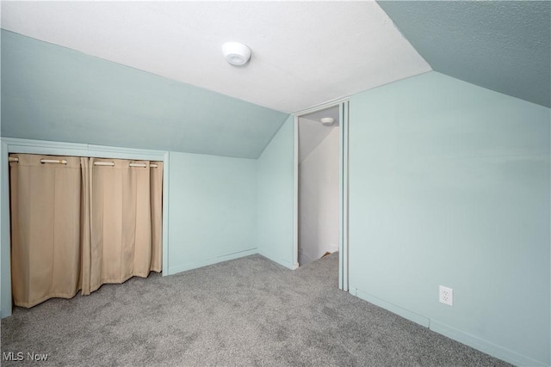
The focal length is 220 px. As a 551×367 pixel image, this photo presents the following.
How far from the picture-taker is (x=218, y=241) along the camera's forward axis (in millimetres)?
2893

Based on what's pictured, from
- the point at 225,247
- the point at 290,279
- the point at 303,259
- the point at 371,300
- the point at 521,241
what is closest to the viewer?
the point at 521,241

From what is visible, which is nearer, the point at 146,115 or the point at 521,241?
the point at 521,241

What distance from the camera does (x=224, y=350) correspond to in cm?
143

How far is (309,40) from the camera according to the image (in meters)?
1.27

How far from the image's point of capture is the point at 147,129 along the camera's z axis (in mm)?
2129

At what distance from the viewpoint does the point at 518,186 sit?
1.31 metres

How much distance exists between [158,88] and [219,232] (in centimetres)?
183

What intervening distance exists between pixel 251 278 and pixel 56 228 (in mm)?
1903

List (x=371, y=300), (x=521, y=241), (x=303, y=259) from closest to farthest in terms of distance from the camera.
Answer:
(x=521, y=241) → (x=371, y=300) → (x=303, y=259)

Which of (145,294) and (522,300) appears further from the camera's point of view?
(145,294)

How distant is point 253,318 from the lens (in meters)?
1.75

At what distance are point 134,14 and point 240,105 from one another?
48.8 inches

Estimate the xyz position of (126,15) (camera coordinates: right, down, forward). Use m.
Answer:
(-0.74, -0.84, 1.08)

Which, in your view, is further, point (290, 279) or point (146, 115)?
point (290, 279)

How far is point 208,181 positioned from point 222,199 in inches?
12.1

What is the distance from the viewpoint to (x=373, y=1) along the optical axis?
0.97 meters

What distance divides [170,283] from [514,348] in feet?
9.06

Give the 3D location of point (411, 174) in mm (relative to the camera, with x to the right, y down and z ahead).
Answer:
(1081, -75, 1723)

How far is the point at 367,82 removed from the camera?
1826 mm

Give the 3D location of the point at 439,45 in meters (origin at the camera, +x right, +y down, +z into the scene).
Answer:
(0.83, -0.70, 1.10)

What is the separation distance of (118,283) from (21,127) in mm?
1612

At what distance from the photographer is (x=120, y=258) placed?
2279mm
